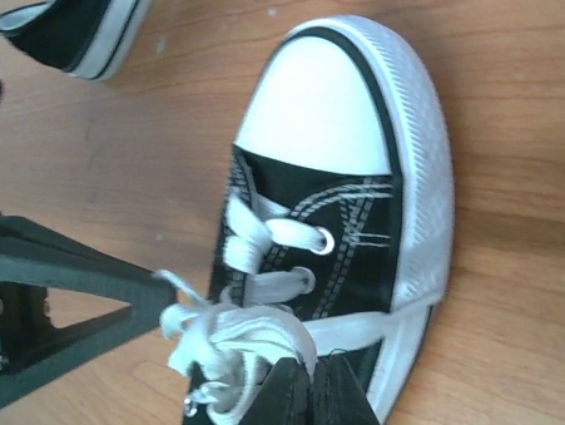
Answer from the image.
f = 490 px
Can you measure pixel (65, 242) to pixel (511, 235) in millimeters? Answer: 170 mm
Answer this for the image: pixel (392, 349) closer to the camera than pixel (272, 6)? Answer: Yes
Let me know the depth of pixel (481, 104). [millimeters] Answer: 160 mm
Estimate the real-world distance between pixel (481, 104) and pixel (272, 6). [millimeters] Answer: 127 mm
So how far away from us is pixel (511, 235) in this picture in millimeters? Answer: 148 mm
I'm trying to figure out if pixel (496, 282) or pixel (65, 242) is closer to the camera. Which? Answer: Pixel (496, 282)
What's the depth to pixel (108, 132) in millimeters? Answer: 346 mm
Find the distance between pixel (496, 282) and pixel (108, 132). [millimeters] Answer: 282 mm
